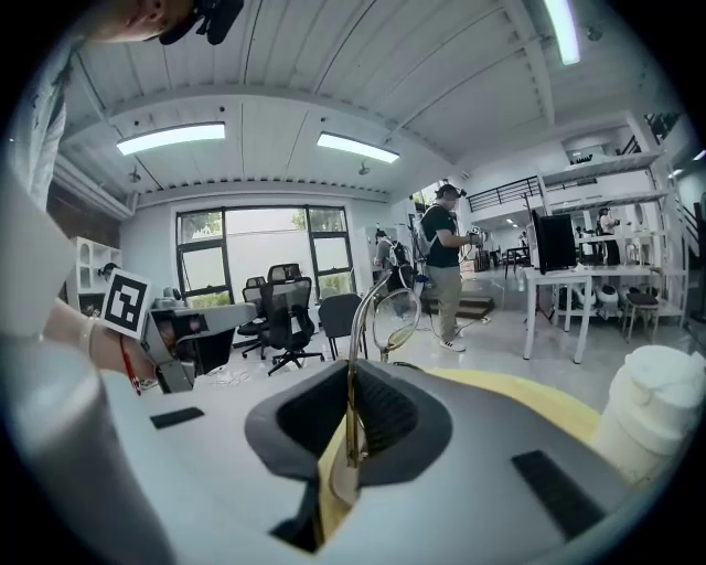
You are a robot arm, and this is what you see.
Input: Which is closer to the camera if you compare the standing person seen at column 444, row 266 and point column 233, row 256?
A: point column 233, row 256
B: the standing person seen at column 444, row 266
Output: B
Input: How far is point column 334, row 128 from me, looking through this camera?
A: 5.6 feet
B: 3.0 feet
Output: A
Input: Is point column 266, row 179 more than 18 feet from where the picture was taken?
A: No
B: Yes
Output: A
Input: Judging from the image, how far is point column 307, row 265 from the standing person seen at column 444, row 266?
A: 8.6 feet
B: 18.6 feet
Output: A
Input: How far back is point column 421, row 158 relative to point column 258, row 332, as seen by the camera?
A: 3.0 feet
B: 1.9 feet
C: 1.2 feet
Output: A
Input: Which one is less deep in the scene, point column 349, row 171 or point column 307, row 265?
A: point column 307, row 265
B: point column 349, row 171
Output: B
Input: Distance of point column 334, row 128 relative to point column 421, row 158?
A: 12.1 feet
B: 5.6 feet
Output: B
